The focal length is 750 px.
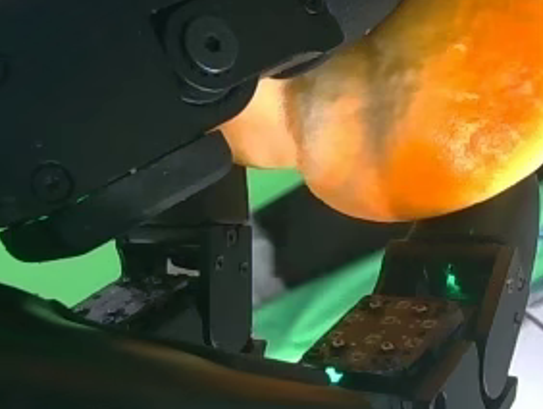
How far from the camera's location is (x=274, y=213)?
0.886 m

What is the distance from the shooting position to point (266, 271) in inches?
35.00

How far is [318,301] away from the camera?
0.856 meters

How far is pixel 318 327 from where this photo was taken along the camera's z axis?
0.866 metres

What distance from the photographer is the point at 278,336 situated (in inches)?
34.36

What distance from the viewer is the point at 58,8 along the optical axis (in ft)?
0.248

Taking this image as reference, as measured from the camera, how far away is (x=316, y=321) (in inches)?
33.99
